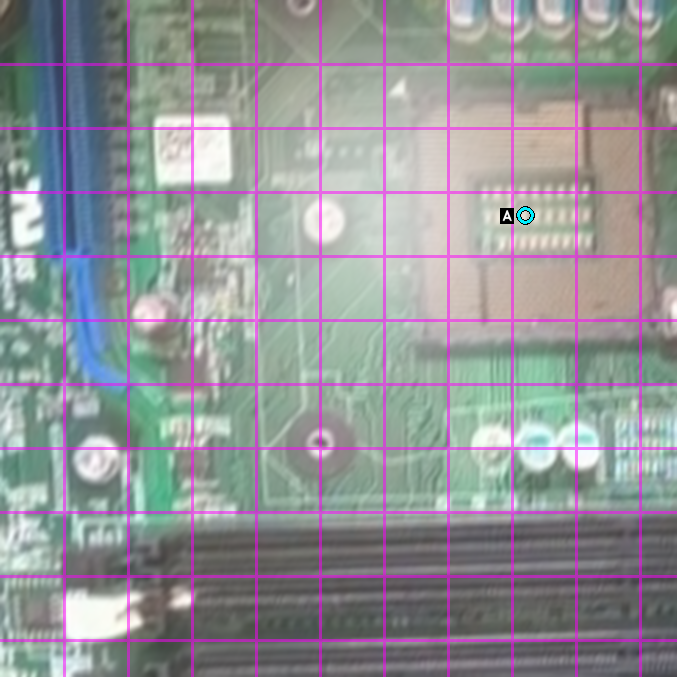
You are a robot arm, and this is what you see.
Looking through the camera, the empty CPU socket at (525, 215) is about 7.4 in away.
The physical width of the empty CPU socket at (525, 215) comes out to 1.6 in.
